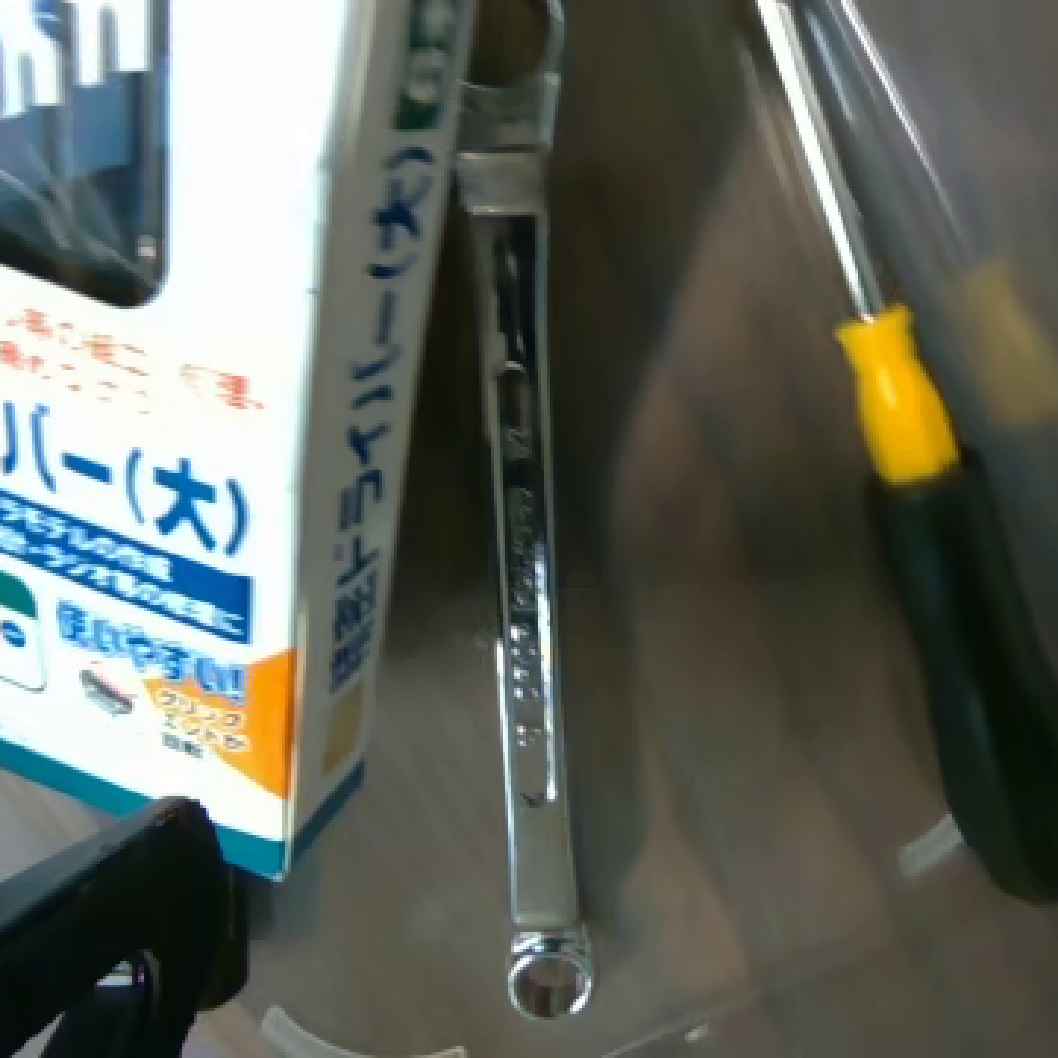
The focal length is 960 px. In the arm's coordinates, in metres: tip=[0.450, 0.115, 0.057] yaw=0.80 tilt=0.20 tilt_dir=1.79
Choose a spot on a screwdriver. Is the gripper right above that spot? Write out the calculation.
Screwdriver: pixel (1009, 750)
Spot straight below the gripper: (610, 628)
Gap right in the image ≈ 0.063 m
Gap up in the image ≈ -0.016 m
Image right, in the arm's axes = (cos(yaw), sin(yaw)) = (cos(0.80), sin(0.80)) = (0.697, 0.717)
Image up, in the arm's axes = (-sin(yaw), cos(yaw)) = (-0.717, 0.697)
Move = gap right × image right + gap up × image up = 0.063 × (0.697, 0.717) + (-0.016) × (-0.717, 0.697) = (0.055, 0.034) m
New position = tip + move = (0.450, 0.115) + (0.055, 0.034) = (0.505, 0.149) m
Distance to move = √(0.055² + 0.034²) = 0.065 m
Lined up (within 0.02 m)? 0.065 ≥ 0.02, so no
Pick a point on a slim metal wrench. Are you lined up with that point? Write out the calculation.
Slim metal wrench: pixel (506, 116)
Spot straight below the gripper: (610, 628)
Gap right in the image ≈ -0.014 m
Gap up in the image ≈ 0.079 m
Image right, in the arm's axes = (cos(yaw), sin(yaw)) = (cos(0.80), sin(0.80)) = (0.697, 0.717)
Image up, in the arm's axes = (-sin(yaw), cos(yaw)) = (-0.717, 0.697)
Move = gap right × image right + gap up × image up = -0.014 × (0.697, 0.717) + 0.079 × (-0.717, 0.697) = (-0.066, 0.045) m
New position = tip + move = (0.450, 0.115) + (-0.066, 0.045) = (0.384, 0.160) m
Distance to move = √((-0.066)² + 0.045²) = 0.080 m
Lined up (within 0.02 m)? 0.080 ≥ 0.02, so no
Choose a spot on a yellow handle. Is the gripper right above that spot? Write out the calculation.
Yellow handle: pixel (900, 401)
Spot straight below the gripper: (610, 628)
Gap right in the image ≈ 0.042 m
Gap up in the image ≈ 0.040 m
Image right, in the arm's axes = (cos(yaw), sin(yaw)) = (cos(0.80), sin(0.80)) = (0.697, 0.717)
Image up, in the arm's axes = (-sin(yaw), cos(yaw)) = (-0.717, 0.697)
Move = gap right × image right + gap up × image up = 0.042 × (0.697, 0.717) + 0.040 × (-0.717, 0.697) = (0.001, 0.058) m
New position = tip + move = (0.450, 0.115) + (0.001, 0.058) = (0.451, 0.173) m
Distance to move = √(0.001² + 0.058²) = 0.058 m
Lined up (within 0.02 m)? 0.058 ≥ 0.02, so no
